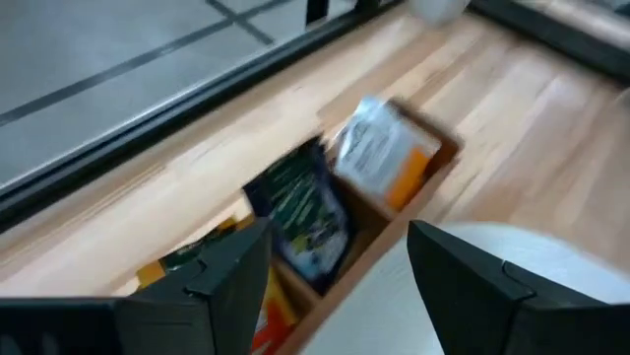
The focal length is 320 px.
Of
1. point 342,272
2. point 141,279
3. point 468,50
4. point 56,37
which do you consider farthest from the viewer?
point 56,37

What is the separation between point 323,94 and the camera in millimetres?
349

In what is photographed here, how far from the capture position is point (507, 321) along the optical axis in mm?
61

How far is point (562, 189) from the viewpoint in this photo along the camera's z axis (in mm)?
302

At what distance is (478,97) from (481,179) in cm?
12.3

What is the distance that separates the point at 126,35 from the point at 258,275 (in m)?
2.135

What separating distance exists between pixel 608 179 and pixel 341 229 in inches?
11.39

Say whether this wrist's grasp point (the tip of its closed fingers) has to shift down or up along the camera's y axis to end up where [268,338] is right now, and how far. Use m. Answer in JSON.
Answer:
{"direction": "down", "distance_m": 0.071}

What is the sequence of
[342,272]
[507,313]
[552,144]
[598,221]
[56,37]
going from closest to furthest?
[507,313] → [342,272] → [598,221] → [552,144] → [56,37]

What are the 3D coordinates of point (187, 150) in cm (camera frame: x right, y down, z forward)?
(-12.0, -2.8, 29.3)

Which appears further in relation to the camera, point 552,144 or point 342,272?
point 552,144

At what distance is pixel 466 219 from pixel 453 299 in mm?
218

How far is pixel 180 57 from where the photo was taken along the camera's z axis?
168.1 cm

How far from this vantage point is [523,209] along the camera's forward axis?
286mm

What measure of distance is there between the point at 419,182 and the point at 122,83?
1.705 metres

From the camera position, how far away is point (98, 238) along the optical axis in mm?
240

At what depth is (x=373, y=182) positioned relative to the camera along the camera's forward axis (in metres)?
0.236

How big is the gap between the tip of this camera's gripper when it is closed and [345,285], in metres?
0.094

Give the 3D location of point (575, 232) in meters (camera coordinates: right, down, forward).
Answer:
(0.227, 0.045, 0.277)

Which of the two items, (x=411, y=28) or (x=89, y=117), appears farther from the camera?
(x=89, y=117)

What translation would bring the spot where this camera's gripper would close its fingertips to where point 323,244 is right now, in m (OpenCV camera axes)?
(-0.006, 0.024, 0.107)

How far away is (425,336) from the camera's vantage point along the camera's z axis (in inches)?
8.59

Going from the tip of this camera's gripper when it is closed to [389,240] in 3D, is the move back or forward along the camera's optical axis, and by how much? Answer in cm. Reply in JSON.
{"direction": "forward", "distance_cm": 10.3}

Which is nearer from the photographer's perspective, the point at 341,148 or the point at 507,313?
the point at 507,313

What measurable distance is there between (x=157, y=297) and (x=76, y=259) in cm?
23.0

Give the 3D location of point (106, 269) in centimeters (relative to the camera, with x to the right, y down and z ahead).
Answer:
(-15.2, 6.4, 22.7)

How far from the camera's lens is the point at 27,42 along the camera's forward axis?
1639 mm
